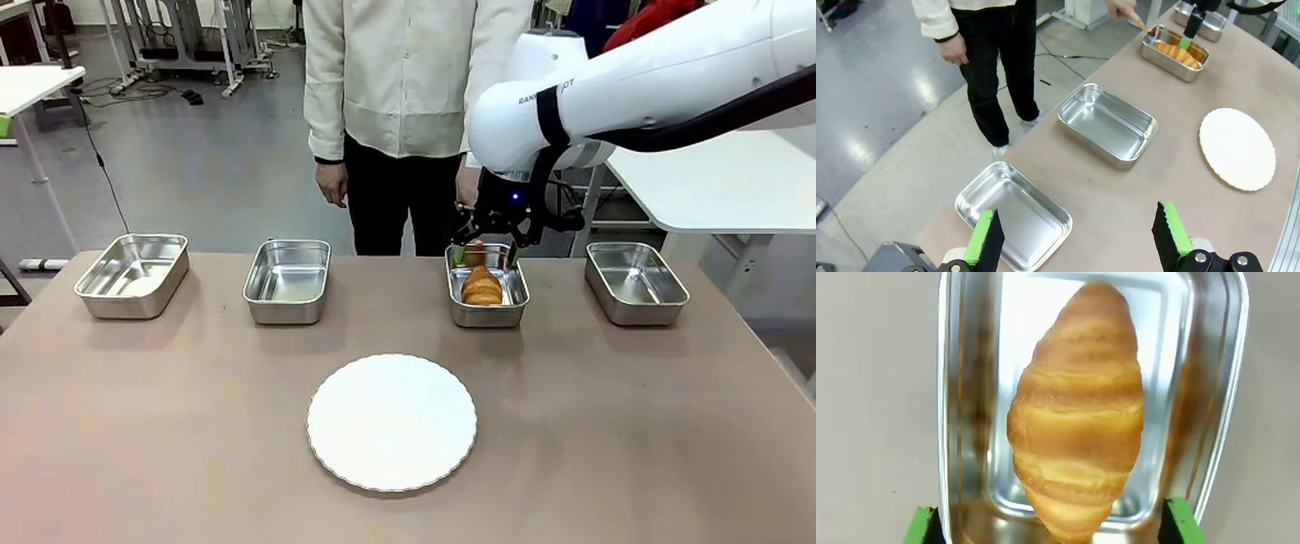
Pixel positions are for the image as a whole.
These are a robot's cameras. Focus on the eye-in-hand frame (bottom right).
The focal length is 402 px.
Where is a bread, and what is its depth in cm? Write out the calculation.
Position in the image: (1077, 422)
Edges: (1017, 390), (1142, 433)
Size in the image = sqrt((1142 - 1017)^2 + (433 - 390)^2) = 132 px
Actual size ≈ 6.4 cm
Depth = focal length * actual size / size in the image = 402 * 6.4 / 132 = 19.5 cm
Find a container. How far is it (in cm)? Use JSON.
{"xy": [943, 408], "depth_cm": 17.5}
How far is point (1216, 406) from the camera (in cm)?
16.7
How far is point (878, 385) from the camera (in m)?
0.238
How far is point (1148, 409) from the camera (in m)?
0.218
